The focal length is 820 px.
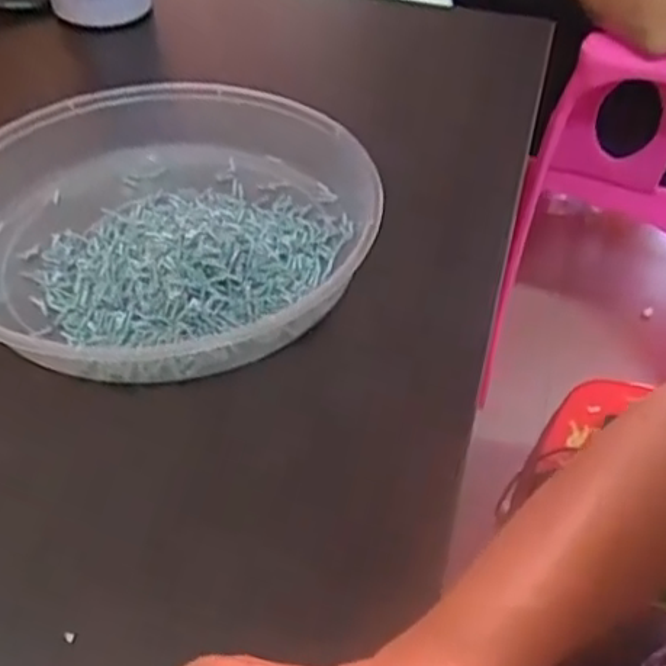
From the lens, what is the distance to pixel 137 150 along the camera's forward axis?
0.574 metres

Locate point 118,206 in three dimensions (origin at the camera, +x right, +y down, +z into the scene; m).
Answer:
(-0.125, -0.072, 0.533)

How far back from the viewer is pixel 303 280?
47.2 cm

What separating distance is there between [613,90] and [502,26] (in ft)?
1.019

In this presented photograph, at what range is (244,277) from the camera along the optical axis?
0.456 meters

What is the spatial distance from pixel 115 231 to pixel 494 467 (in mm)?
943

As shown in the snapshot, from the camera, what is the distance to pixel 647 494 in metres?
0.295

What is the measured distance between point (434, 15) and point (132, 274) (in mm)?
410

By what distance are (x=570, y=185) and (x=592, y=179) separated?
3.7 centimetres

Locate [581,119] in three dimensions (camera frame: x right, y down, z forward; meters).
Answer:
(0.312, -0.262, 1.037)

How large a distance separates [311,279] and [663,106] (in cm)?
68.8

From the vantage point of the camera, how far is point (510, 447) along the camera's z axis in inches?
52.48

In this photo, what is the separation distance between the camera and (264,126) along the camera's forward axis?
1.818ft

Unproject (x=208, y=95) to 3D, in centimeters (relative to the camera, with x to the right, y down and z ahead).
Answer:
(-7.5, -14.6, 56.4)

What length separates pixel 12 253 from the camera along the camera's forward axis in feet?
1.652

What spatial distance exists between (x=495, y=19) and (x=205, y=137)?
0.963 feet

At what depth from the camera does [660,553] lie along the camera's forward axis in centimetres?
29.3

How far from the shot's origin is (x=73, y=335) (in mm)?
450
